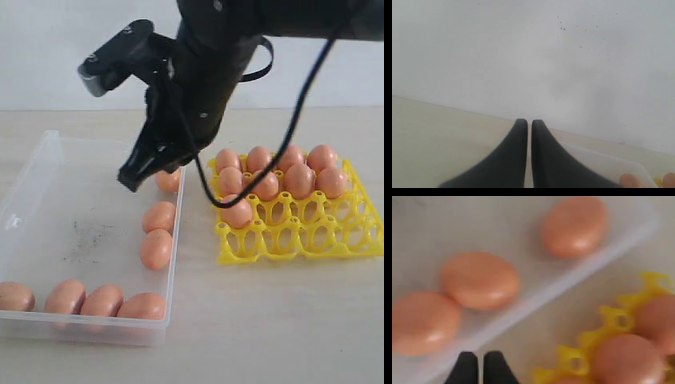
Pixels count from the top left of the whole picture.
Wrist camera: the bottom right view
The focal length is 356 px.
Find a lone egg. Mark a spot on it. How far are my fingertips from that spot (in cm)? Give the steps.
Where the fingertips would meet: pixel (484, 376), depth ≈ 12.0 cm
Lone egg: pixel (574, 224), depth ≈ 26.6 cm
Ahead = object depth − fingertip depth = 26.6 − 12.0 = 14.6 cm
Right of the fingertips ≈ 6.6 cm
Down from the fingertips ≈ -7.4 cm
Straight-line distance = √(ahead² + right² + down²) = √(14.6² + 6.6² + (-7.4)²) = 17.6 cm
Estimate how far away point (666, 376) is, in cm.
26.6
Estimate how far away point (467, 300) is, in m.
0.253
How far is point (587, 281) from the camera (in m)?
0.307
